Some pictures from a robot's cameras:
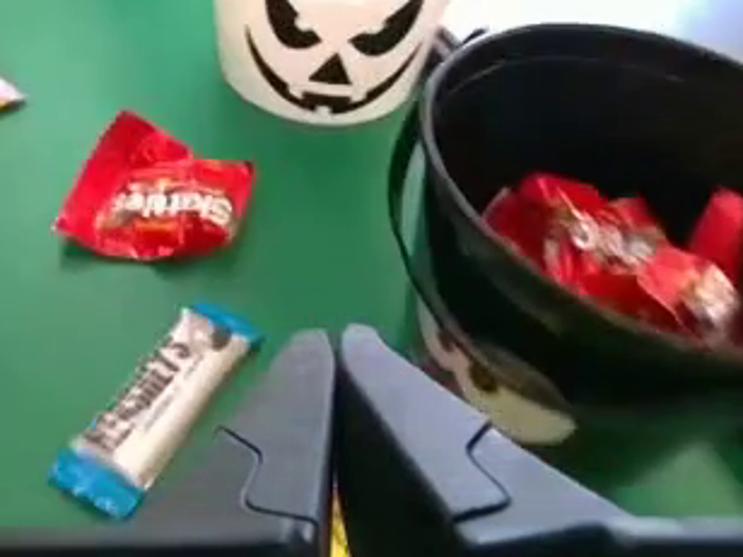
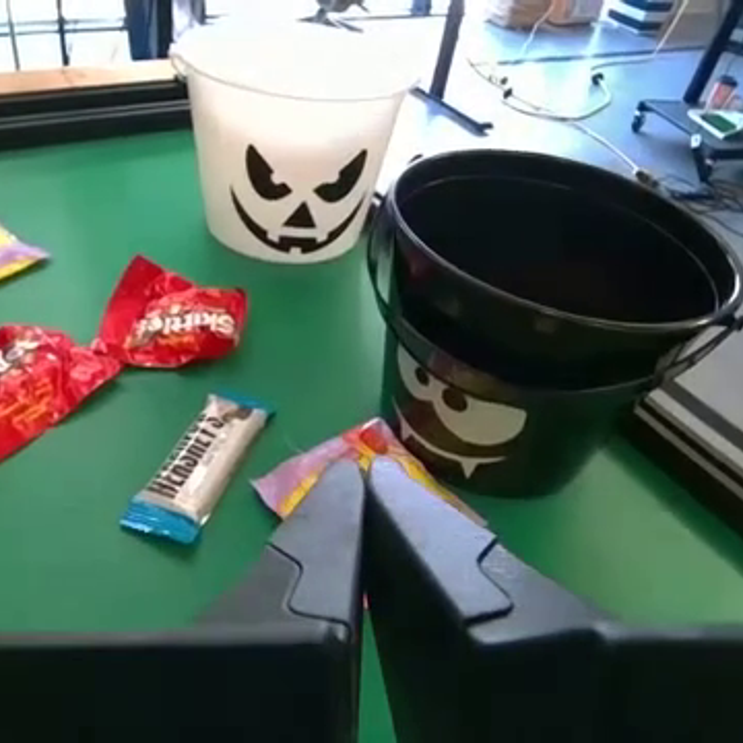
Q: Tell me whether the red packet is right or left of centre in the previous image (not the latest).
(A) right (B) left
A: (B) left
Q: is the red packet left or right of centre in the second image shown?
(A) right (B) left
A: (B) left
